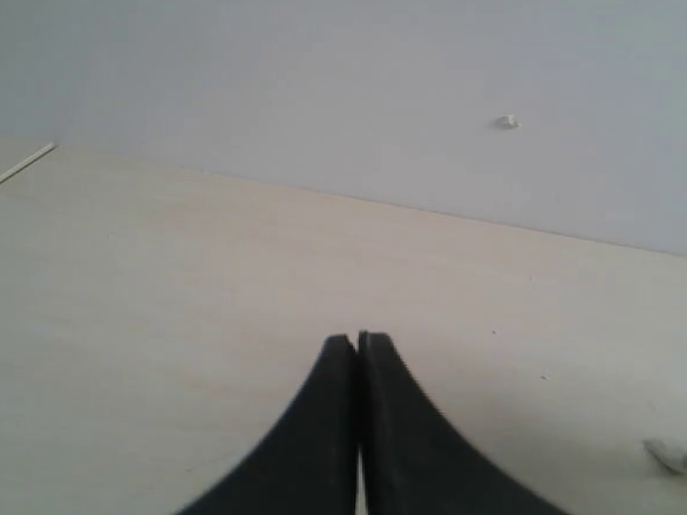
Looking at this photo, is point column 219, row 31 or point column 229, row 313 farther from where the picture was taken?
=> The more distant is point column 219, row 31.
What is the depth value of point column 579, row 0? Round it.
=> 55cm.
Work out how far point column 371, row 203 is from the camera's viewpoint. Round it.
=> Somewhere near 69cm.
